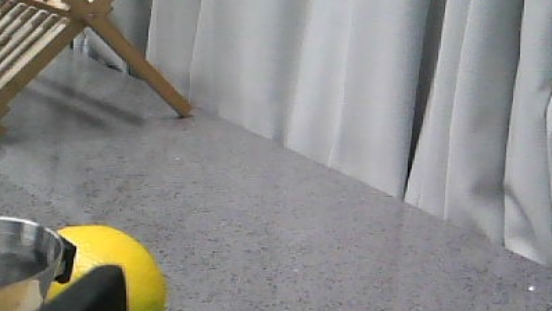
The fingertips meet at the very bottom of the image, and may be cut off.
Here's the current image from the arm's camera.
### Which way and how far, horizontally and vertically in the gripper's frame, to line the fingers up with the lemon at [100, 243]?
left by 0.132 meters / down by 0.117 meters

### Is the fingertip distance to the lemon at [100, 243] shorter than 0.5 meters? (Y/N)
Y

